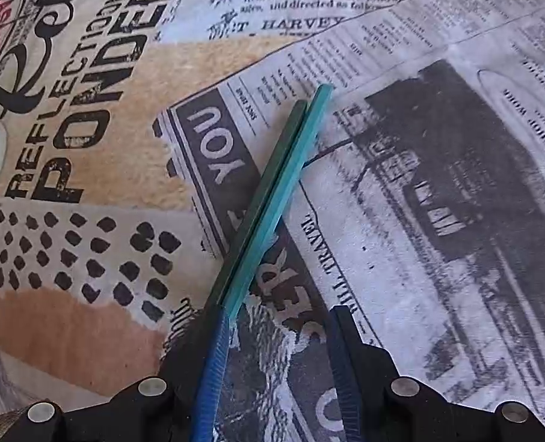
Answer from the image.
How far away does the spot at pixel 71,17 sit from the point where this was shot?
=> 0.252 m
How far away does the spot at pixel 437,33 sit from the point where this was shot?
=> 0.172 m
How far away does the spot at pixel 364,45 sit from the point where this was shot?
=> 0.176 m
How far away does the spot at pixel 88,68 sit from the point where this was shot?
=> 0.214 m
